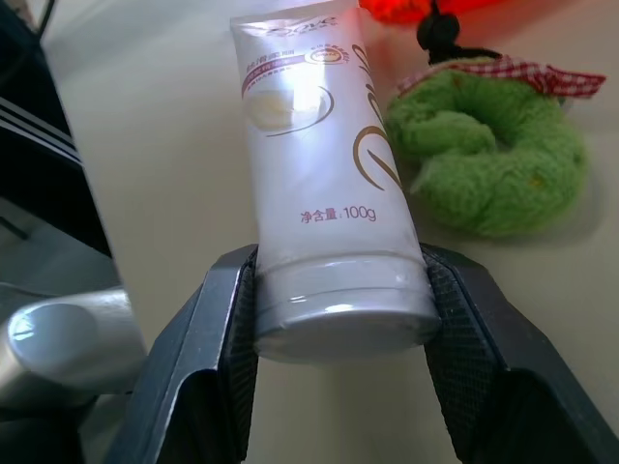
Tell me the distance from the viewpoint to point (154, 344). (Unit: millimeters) 64 mm
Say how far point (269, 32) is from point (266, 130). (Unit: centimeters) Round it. 5 cm
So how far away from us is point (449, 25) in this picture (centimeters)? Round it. 15 cm
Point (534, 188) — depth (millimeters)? 106 mm
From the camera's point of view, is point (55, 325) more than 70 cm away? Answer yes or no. no
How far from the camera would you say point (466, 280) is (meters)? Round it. 0.07 m
